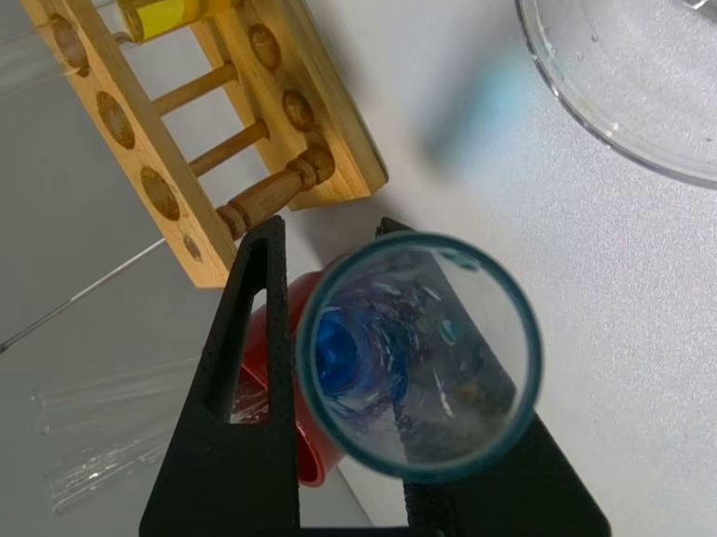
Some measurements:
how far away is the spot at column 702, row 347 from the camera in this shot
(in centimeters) Around 20.9 centimeters.
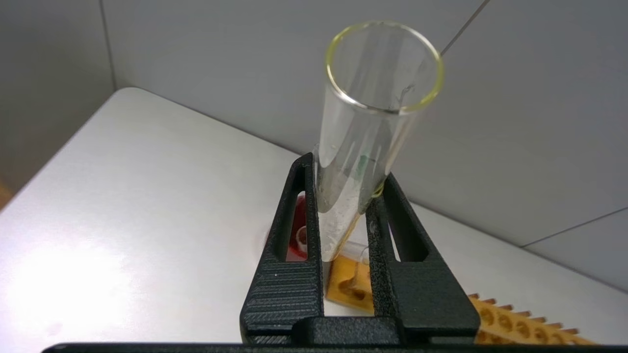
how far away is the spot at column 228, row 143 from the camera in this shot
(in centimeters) Around 50.9 centimeters.
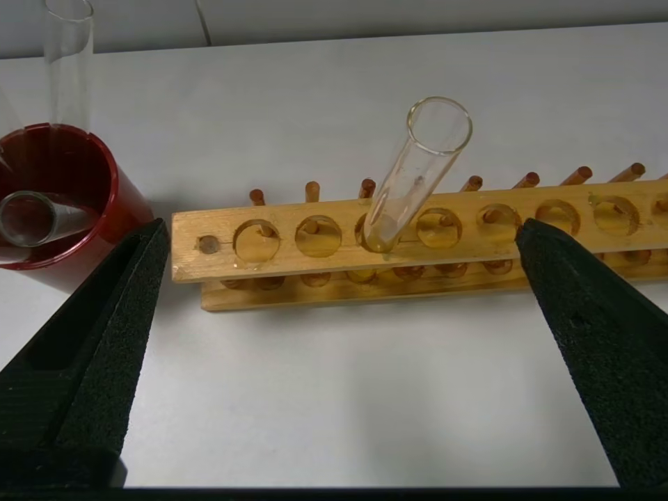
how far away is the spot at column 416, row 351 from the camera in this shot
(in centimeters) Around 28.9 centimeters.
